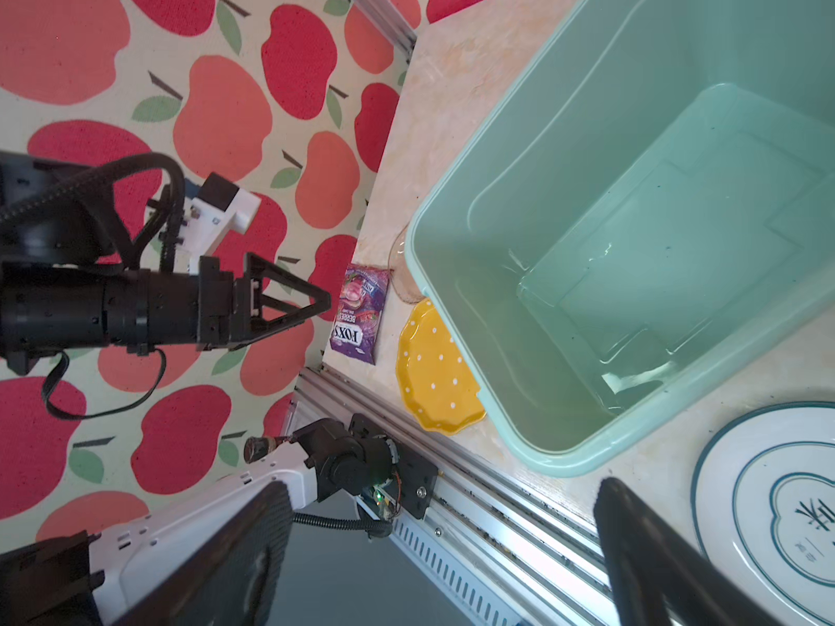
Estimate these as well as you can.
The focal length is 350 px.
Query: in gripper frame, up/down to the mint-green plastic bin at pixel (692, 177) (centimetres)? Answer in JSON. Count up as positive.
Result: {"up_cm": 2.9}
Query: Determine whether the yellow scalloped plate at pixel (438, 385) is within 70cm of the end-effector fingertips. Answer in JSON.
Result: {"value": true}
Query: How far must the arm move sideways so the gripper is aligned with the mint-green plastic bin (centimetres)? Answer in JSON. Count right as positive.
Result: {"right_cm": 26.6}
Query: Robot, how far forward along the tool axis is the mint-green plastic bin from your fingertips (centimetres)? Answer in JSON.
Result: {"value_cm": 31.5}
